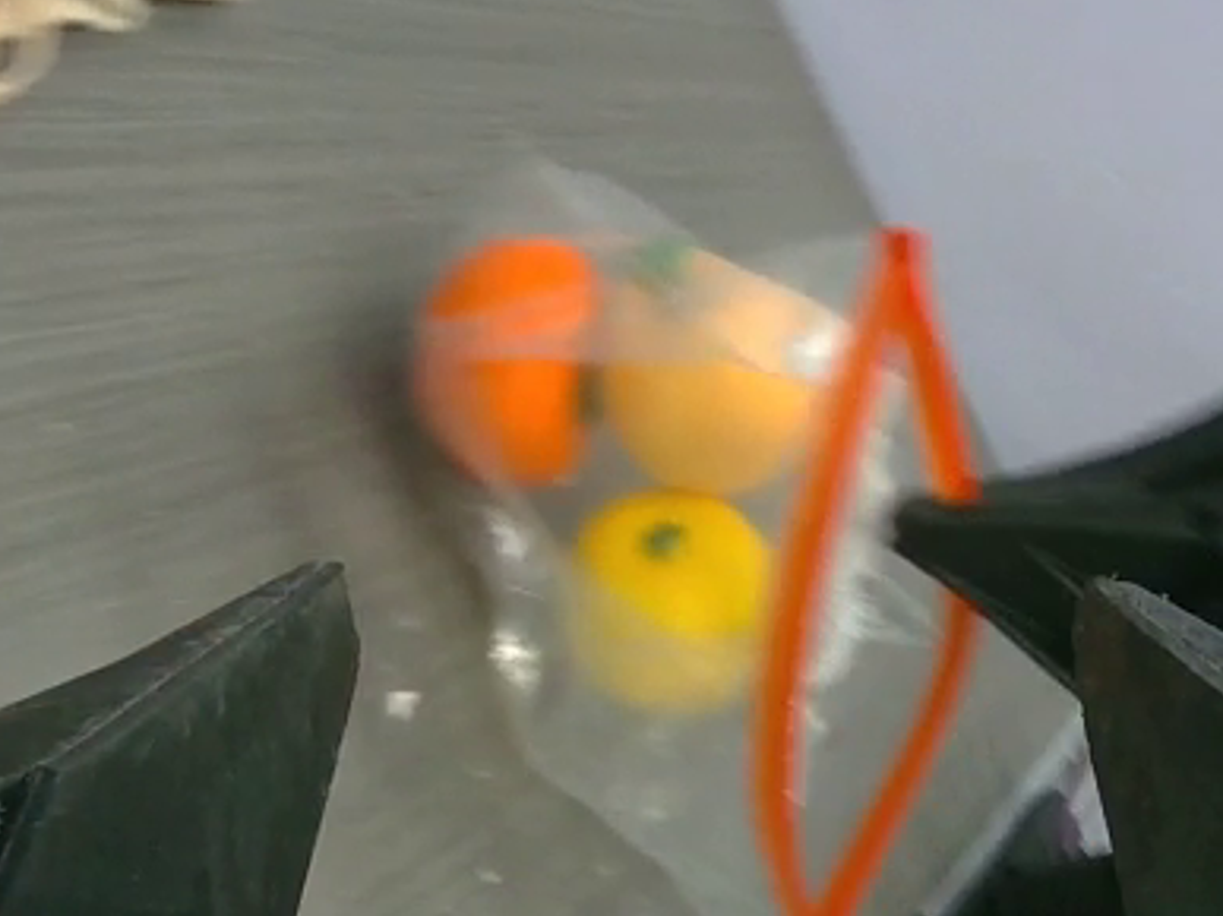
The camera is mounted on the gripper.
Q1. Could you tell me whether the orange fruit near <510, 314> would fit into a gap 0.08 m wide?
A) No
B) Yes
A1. B)

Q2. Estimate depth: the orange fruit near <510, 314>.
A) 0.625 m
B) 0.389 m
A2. B)

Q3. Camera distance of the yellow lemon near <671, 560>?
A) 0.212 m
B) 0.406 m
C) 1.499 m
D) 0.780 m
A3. B)

